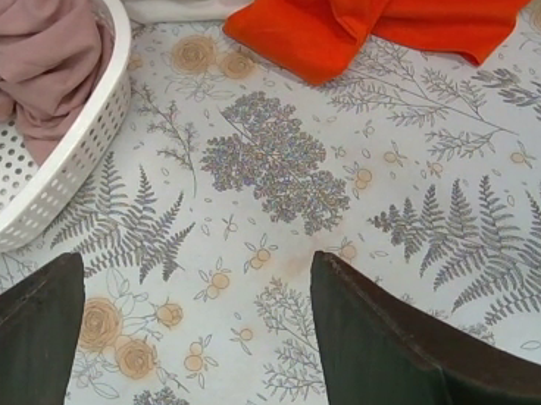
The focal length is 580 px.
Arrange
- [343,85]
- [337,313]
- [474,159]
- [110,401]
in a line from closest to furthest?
[337,313] < [110,401] < [474,159] < [343,85]

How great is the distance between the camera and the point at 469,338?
0.096m

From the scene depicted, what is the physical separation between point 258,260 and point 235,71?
0.163 meters

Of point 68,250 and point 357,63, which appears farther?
point 357,63

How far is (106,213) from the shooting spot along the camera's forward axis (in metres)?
0.446

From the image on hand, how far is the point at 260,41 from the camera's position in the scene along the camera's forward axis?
0.461 m

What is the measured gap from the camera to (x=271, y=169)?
44.8 centimetres

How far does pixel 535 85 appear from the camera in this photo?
0.454m

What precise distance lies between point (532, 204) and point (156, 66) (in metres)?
0.310

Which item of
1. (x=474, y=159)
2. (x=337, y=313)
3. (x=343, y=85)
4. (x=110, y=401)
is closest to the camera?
(x=337, y=313)

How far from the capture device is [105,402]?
15.68 inches

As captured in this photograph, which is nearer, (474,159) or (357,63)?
(474,159)

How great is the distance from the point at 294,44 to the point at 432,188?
14.9cm

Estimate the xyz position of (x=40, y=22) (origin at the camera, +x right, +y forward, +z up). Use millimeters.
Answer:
(-170, 407, 133)

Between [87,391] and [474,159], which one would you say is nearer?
[87,391]

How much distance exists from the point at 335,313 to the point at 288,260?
29.5cm

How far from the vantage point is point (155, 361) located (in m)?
0.406

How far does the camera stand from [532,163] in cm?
43.4

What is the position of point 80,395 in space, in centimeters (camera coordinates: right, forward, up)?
(-13.6, 40.1, -13.8)

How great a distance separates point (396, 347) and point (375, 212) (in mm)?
345

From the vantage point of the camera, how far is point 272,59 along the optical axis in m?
0.471

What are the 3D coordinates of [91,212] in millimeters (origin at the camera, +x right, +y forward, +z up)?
(-142, 448, -8)

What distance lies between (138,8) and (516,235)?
0.348m
